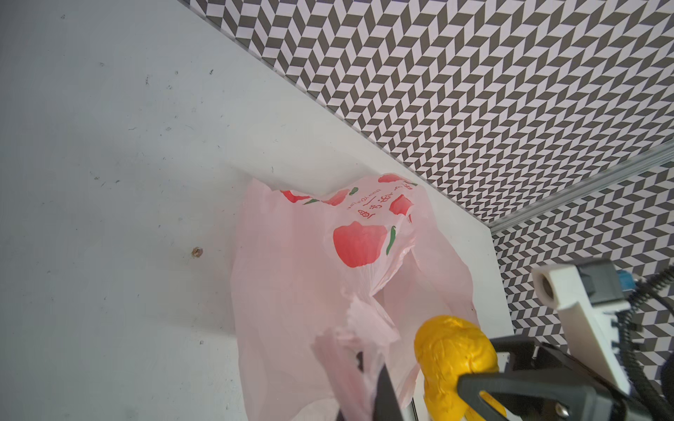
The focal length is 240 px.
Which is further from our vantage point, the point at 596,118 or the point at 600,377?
the point at 596,118

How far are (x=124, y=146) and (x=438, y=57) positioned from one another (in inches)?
20.66

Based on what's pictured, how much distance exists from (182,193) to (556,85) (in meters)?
0.73

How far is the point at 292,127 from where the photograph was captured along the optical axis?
436 mm

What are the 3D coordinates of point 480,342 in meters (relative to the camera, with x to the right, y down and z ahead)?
(0.094, 0.082, 0.181)

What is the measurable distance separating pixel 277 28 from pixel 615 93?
73.1 cm

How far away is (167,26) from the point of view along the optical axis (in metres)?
0.35

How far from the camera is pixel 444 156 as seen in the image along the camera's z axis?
26.04 inches

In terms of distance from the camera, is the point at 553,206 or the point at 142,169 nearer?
the point at 142,169

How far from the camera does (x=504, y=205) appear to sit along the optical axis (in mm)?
836

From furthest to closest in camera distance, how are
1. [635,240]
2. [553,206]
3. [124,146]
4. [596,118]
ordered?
[553,206] → [635,240] → [596,118] → [124,146]

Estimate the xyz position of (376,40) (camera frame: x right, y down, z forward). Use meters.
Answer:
(0.035, -0.331, 0.444)

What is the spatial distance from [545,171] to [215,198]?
2.854 ft

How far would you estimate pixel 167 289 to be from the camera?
245mm

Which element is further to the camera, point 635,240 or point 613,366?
point 635,240

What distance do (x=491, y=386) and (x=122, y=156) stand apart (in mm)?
409

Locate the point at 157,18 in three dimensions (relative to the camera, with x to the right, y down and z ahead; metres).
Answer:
(-0.295, -0.287, 0.346)

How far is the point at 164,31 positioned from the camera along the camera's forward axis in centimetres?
34.6

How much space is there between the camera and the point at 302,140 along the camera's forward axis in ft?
1.45

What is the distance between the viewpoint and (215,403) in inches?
9.33

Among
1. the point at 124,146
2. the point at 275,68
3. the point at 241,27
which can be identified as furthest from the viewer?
the point at 275,68

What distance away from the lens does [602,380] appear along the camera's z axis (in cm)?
17.1

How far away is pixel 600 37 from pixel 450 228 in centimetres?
46.1
